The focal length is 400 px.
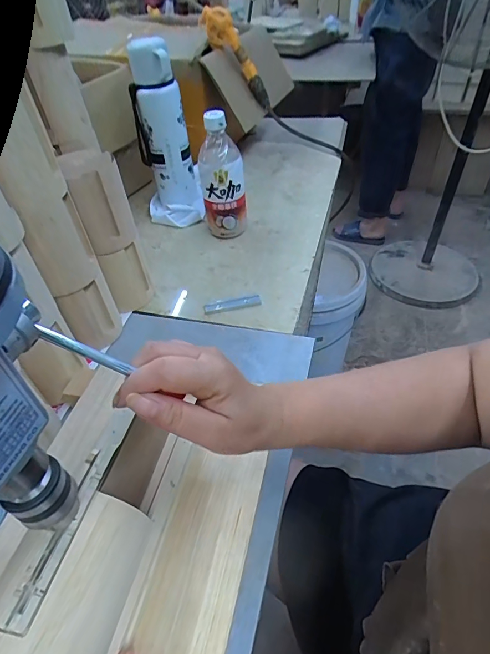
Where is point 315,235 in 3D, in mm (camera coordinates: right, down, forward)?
(116, -150, 650)

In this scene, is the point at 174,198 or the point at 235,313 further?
the point at 174,198

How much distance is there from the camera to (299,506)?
43.3 centimetres

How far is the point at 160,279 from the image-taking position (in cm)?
60.6

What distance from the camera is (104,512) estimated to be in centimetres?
26.2

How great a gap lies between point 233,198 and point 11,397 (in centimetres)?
50.8

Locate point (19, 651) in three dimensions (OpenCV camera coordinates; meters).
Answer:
(-0.118, 0.170, 0.208)

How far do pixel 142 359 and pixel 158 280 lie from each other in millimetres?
368

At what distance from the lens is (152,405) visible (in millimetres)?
234

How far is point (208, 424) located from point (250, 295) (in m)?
0.343

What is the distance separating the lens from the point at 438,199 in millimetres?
2022

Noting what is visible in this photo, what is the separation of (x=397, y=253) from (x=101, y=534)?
5.409ft

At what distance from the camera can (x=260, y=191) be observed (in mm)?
747

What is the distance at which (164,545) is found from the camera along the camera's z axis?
0.311 metres

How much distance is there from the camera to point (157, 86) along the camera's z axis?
62.3 cm

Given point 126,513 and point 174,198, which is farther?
point 174,198

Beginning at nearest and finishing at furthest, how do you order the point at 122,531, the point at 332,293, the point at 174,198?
the point at 122,531 < the point at 174,198 < the point at 332,293

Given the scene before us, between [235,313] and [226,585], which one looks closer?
[226,585]

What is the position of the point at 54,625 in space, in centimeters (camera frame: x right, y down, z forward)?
(-10.4, 16.4, 21.7)

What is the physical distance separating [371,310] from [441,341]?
0.264 meters

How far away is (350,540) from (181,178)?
611mm

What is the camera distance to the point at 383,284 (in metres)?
1.572

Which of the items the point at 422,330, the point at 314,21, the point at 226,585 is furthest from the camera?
the point at 314,21
